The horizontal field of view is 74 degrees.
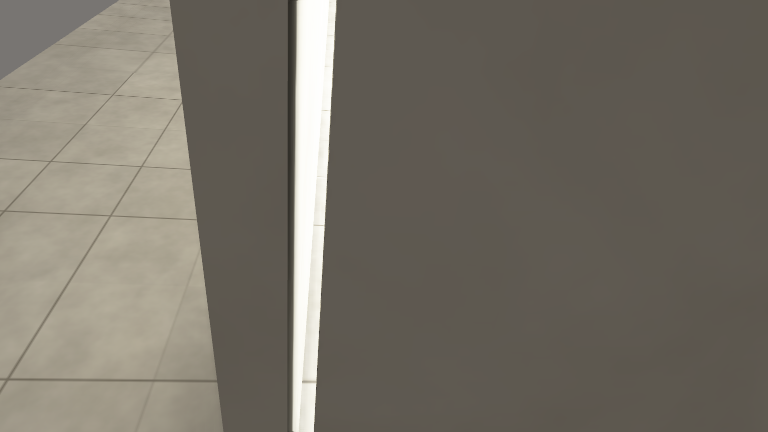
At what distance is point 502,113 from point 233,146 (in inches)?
7.64

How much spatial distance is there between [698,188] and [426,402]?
1.122ft

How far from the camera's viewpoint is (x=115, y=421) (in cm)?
103.1

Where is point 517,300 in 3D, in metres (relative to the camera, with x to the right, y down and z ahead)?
(0.125, 0.079, 0.477)

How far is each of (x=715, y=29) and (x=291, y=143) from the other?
0.310m

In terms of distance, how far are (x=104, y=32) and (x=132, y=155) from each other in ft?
4.927

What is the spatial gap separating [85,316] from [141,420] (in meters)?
0.352

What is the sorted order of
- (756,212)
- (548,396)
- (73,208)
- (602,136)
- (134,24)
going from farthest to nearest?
(134,24) > (73,208) > (548,396) > (756,212) > (602,136)

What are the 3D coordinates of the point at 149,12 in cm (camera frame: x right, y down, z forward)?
(-153.3, -133.0, 332.6)

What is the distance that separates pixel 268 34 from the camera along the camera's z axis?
0.321 m

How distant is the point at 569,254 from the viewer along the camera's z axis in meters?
0.448

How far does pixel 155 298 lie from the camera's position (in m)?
1.312

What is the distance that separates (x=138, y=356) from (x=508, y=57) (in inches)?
44.45

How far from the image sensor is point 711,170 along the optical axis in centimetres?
40.6

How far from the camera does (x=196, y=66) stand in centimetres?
33.0

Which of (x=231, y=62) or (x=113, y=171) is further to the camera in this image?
(x=113, y=171)

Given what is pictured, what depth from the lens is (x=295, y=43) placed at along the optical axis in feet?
1.306

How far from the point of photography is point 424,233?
0.423 metres

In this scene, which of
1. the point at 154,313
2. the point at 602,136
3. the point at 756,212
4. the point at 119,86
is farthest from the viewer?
the point at 119,86

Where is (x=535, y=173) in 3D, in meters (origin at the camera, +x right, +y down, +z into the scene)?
(0.118, -0.033, 0.396)

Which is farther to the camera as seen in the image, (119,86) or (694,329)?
(119,86)

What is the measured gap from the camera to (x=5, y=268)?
4.398 ft

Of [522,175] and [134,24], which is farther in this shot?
[134,24]
